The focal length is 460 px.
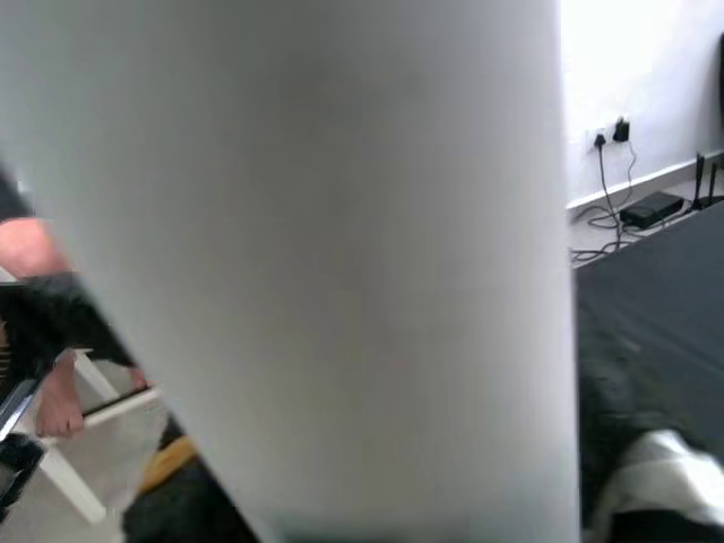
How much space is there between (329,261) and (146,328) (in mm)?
25

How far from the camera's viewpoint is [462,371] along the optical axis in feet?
0.159

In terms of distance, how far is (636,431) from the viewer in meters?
0.064

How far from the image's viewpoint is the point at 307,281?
0.142 ft

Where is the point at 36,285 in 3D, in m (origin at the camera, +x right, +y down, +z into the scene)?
(-0.094, 0.006, 0.130)

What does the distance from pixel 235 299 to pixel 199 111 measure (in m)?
0.018

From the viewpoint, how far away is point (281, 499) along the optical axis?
0.199 feet

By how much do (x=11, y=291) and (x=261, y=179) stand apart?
129mm

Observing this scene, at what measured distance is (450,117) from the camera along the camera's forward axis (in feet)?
0.122

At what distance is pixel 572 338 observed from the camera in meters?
0.056

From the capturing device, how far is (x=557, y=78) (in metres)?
0.041

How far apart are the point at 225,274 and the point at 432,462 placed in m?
0.032

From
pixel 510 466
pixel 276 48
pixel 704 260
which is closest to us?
pixel 276 48

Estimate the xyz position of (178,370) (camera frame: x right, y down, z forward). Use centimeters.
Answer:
(-2.2, 1.2, 5.3)

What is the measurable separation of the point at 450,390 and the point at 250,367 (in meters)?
0.022

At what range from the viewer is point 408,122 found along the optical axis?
0.121 feet

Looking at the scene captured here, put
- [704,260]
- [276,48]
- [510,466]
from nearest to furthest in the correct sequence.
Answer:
1. [276,48]
2. [510,466]
3. [704,260]

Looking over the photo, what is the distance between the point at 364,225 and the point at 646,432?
0.053m

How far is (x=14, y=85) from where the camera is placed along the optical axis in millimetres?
36

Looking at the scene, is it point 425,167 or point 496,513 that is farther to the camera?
point 496,513

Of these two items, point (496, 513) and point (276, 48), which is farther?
point (496, 513)

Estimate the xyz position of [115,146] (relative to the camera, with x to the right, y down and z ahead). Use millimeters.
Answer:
(-21, -10, 38)
